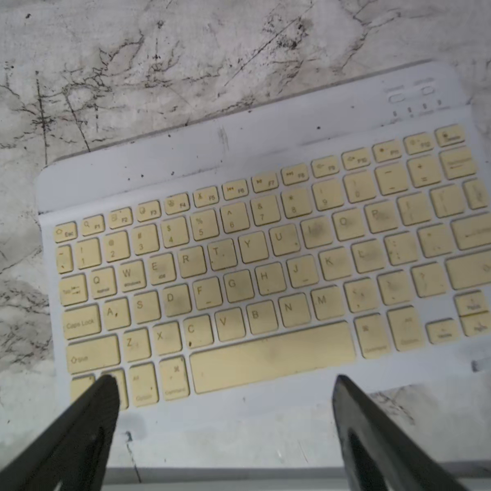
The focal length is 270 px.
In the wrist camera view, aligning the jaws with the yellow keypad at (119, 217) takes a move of six centimetres to the left and three centimetres up.
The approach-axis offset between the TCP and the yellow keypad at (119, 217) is nine centimetres.
